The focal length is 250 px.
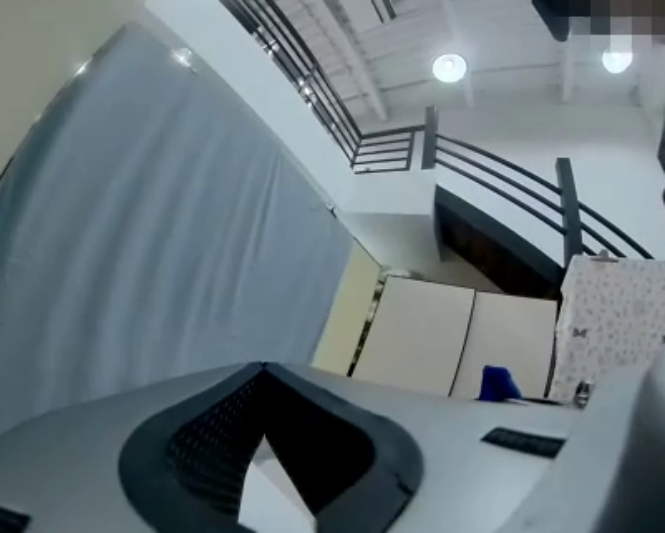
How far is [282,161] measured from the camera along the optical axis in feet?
3.93

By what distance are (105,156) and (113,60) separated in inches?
13.81

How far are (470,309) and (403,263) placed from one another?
177.9 centimetres

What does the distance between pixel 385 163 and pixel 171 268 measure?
314.3cm

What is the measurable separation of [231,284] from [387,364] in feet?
5.80

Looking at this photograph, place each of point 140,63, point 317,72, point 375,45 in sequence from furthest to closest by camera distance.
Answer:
point 375,45
point 317,72
point 140,63

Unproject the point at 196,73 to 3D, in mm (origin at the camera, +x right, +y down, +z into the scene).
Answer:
(-504, -761, 711)

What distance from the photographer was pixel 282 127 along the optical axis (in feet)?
6.65

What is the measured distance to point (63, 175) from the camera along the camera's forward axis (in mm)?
426

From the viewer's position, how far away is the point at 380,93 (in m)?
4.63

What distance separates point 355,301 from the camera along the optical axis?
2.23 meters

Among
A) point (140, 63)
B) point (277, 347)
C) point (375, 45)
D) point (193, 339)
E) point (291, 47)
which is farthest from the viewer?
point (375, 45)

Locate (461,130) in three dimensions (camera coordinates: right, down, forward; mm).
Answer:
(2417, -2307, 4029)

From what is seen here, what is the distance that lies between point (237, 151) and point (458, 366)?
228.0cm

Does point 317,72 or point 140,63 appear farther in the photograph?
point 317,72

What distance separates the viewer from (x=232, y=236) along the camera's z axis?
1003 millimetres

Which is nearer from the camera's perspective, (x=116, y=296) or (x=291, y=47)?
(x=116, y=296)

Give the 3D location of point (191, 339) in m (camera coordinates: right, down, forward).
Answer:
(-0.552, 0.314, 0.902)

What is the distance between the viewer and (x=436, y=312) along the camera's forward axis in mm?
2319

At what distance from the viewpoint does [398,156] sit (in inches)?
126.98

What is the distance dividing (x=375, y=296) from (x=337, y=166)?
1.56 meters

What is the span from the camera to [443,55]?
3047 mm

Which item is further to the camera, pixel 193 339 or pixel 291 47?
pixel 291 47
